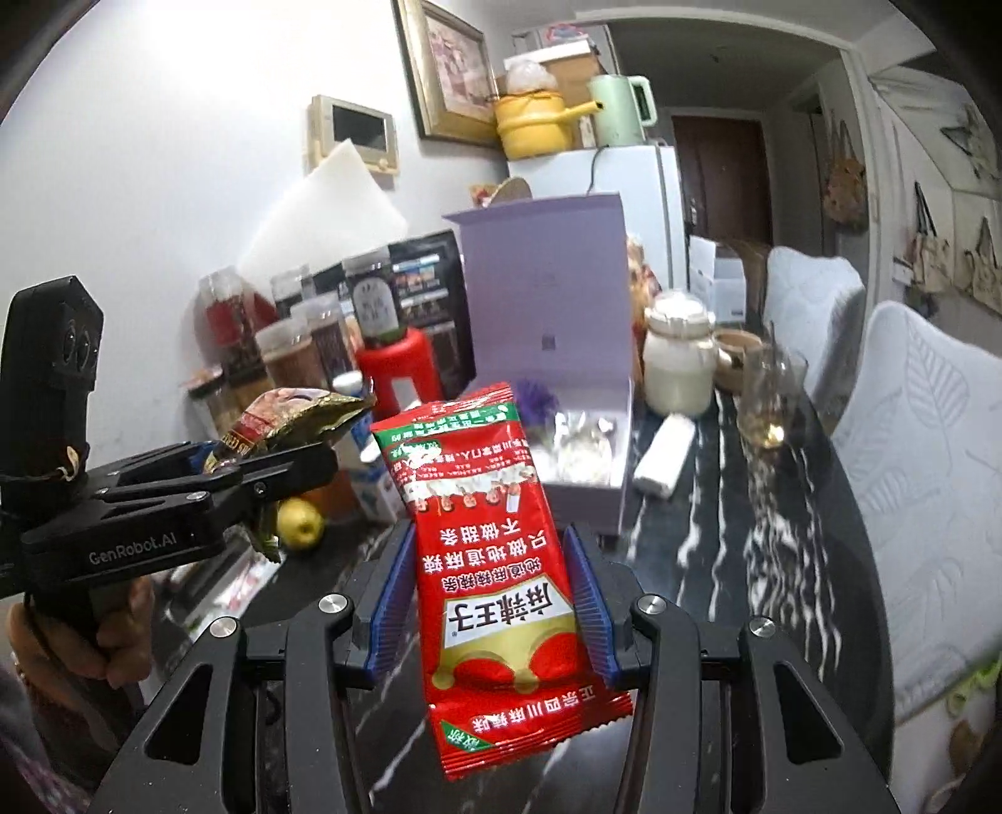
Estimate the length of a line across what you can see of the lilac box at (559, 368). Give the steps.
Actual size: about 22.2 cm
Endpoints: (475, 379), (632, 359)
Size in the image = sqrt((632 - 475)^2 + (379 - 359)^2) = 158 px
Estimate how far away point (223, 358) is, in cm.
40.9
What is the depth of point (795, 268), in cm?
61.5
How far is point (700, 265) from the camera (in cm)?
79.9
